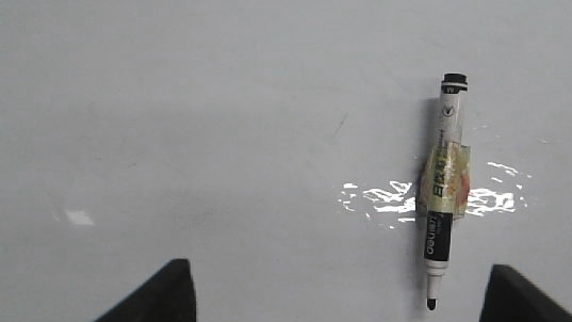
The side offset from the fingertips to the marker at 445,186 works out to 6.2 centimetres to the right.
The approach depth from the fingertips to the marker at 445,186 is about 17.4 centimetres.
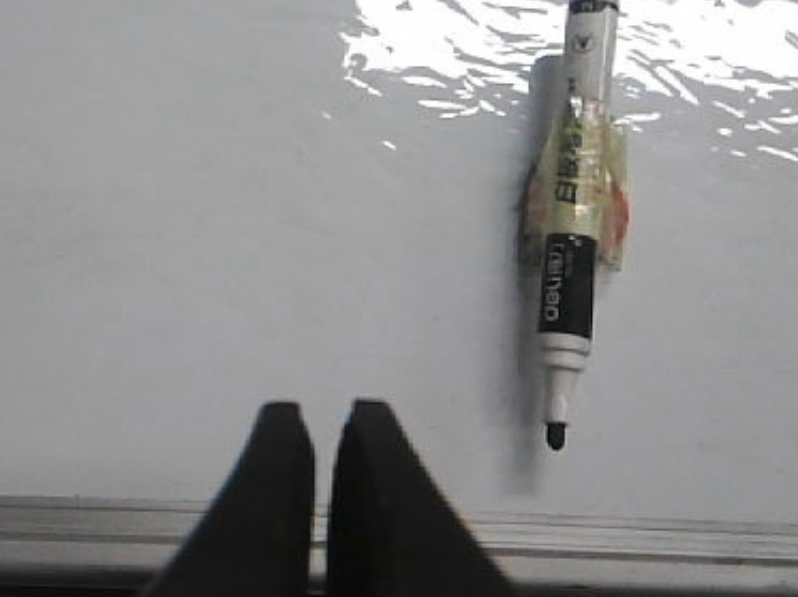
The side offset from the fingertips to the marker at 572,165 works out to 7.1 centimetres to the right.
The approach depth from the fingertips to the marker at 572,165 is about 18.0 centimetres.
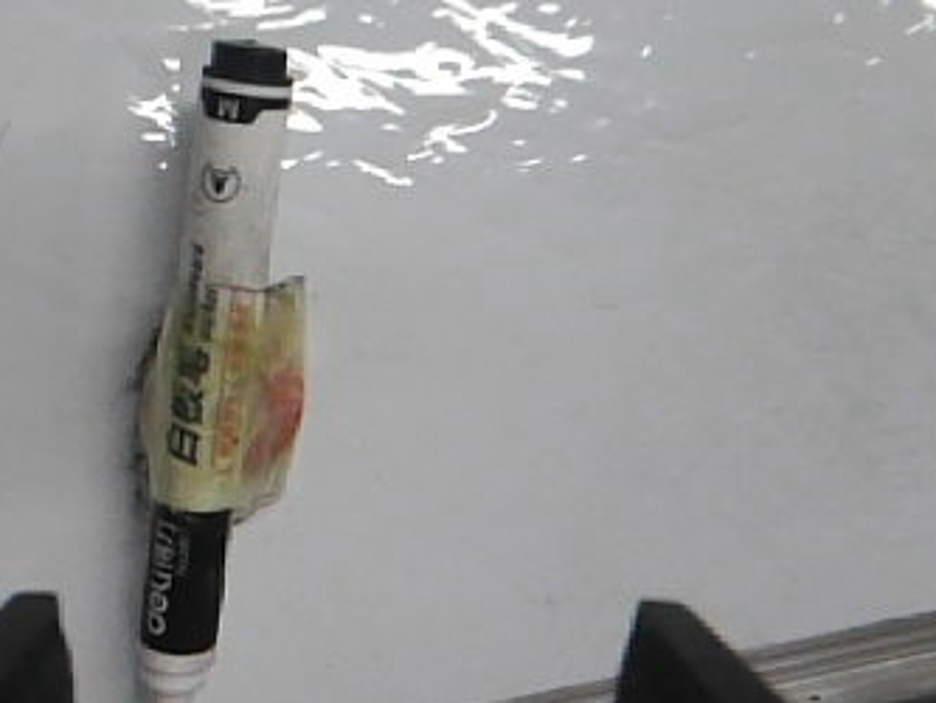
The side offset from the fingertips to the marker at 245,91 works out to 1.4 centimetres to the left.
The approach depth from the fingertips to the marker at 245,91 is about 11.8 centimetres.
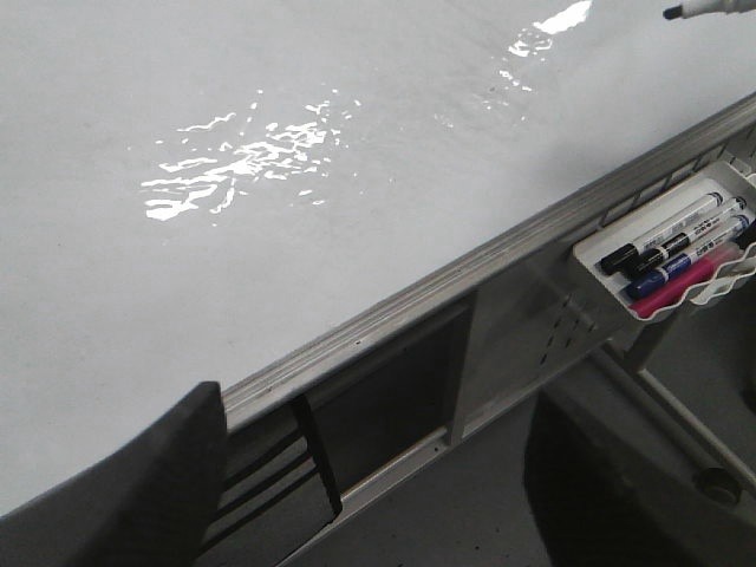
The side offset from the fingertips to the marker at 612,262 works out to 20.8 centimetres to the right.
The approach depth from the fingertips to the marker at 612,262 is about 37.4 centimetres.
